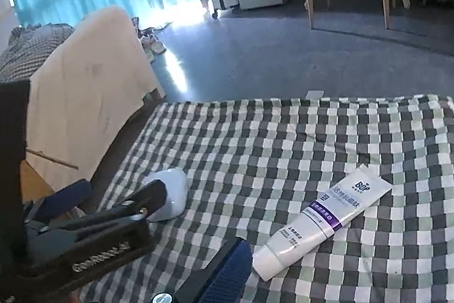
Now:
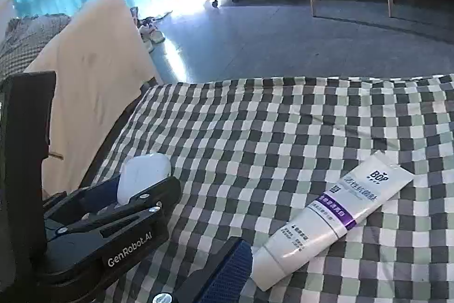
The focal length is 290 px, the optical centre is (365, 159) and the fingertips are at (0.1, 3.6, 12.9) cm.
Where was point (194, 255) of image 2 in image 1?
[205, 254]
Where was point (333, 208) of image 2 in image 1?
[322, 213]
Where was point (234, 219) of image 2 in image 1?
[240, 222]
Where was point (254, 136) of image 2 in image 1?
[256, 151]
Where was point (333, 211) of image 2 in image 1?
[322, 216]
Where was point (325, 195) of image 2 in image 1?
[316, 203]
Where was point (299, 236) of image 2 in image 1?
[294, 236]
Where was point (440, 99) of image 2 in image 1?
[418, 117]
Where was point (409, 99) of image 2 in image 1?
[390, 119]
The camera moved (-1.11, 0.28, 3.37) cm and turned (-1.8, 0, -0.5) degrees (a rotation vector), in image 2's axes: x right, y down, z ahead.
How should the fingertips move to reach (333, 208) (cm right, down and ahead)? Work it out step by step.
In image 1: (322, 213)
Lens distortion: small
Without the rotation = (322, 213) rotated by (1.8, 0, 0.5) degrees = (322, 203)
Shift in x = 322 - 333 = -11 px
Pixels from centre = 322 - 365 = -43 px
Depth = (focal length * move right - pixels from centre * move ahead) / shift = (290 * (-1.11) - (-43) * 3.37) / (-11) = (-321.9 - (-144.91)) / (-11) = -176.99 / (-11) = 16.1 cm
Right of the camera = (x - centre x) * depth / focal length = (333 - 365) * 16.1 / 290 = -1.8 cm
Down from the camera = (y - centre y) * depth / focal length = (208 - 159) * 16.1 / 290 = 2.7 cm
Offset = (right, down, depth) - fingertips = (-1.8, 2.7, 16.1) - (0.1, 3.6, 12.9) = (-1.9, -0.9, 3.2) cm
Between the fingers? no
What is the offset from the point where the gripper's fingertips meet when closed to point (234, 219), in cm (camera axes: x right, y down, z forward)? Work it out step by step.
In image 1: (240, 222)
Lens distortion: too large to triangulate
Depth ~ 16.9 cm
Right of the camera ~ -8.4 cm
Down from the camera ~ 3.8 cm
Offset = (right, down, depth) - fingertips = (-8.4, 3.8, 16.9) - (0.1, 3.6, 12.9) = (-8.5, 0.2, 4.0) cm
Between the fingers? no
